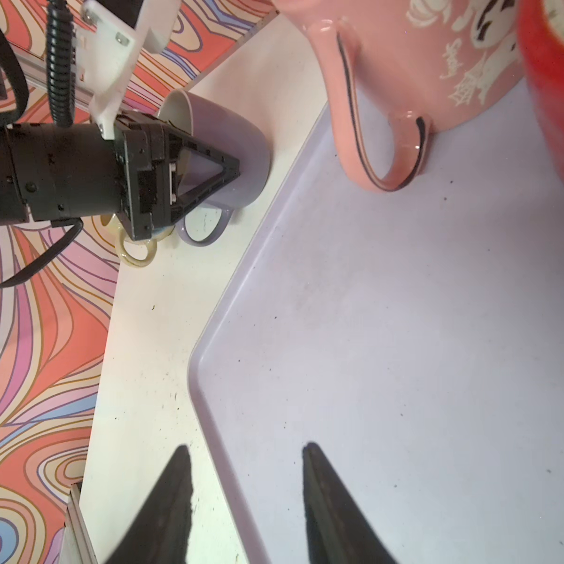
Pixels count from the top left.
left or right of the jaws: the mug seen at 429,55 right
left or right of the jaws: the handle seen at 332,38 right
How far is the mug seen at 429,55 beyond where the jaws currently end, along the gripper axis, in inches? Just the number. 4.0
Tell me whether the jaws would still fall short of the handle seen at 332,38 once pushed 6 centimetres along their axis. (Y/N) Y
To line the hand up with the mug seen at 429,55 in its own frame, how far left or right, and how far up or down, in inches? right: 3.3; up: 4.2
